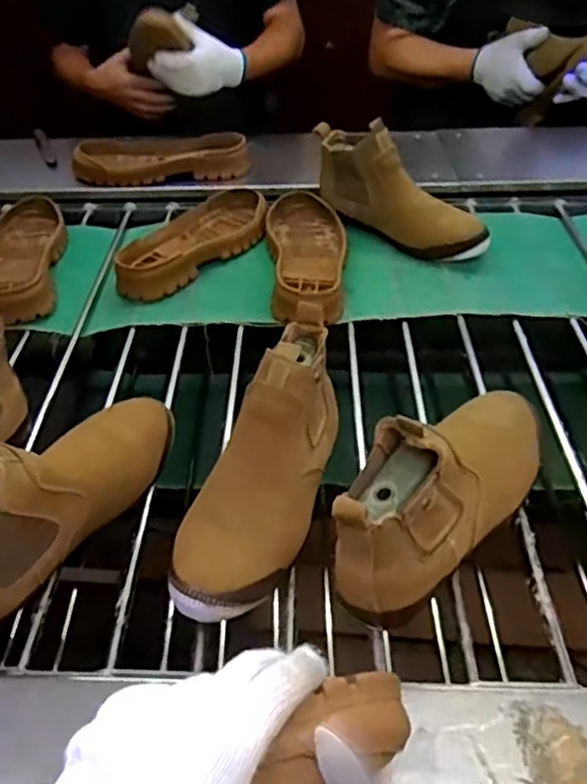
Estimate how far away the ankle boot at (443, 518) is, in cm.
55.2
